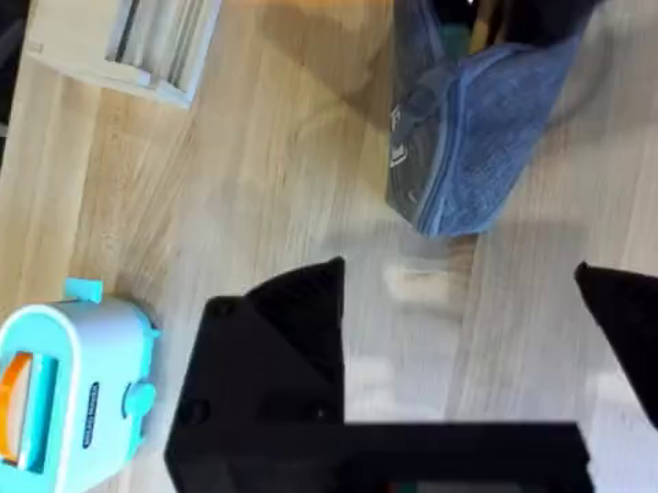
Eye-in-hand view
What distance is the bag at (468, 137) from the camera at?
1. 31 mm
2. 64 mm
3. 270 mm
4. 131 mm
3
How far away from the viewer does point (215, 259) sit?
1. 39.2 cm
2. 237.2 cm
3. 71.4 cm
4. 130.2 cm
1
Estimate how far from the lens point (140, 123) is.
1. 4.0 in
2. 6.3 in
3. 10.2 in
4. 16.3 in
4
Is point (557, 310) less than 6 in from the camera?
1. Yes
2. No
2
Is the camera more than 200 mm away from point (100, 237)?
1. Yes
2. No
1
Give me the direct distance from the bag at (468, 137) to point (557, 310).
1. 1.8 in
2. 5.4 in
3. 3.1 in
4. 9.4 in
2
